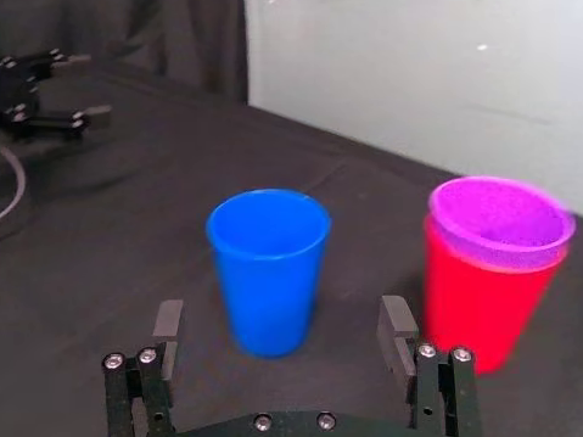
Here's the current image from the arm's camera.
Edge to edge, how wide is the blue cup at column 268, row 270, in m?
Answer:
0.056 m
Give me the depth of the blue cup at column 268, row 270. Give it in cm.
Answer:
23.5 cm
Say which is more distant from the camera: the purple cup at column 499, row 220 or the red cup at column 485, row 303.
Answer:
The purple cup
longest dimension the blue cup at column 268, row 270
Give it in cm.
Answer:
9.8 cm
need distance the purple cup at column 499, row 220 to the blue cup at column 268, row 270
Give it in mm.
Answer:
138 mm
